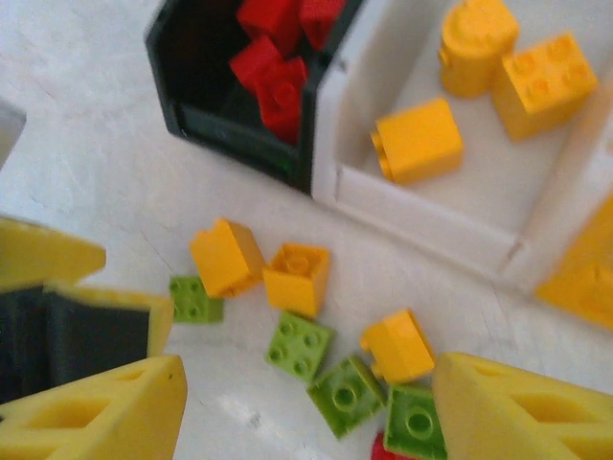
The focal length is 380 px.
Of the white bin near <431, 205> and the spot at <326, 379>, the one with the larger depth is the spot at <326, 379>.
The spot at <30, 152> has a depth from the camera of 36 centimetres.
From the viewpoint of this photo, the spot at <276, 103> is 23 centimetres away.
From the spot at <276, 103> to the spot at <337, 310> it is 13 centimetres.
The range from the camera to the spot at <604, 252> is 14 centimetres.
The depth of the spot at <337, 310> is 23 centimetres.
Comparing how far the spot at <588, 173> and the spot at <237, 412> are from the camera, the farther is the spot at <237, 412>.
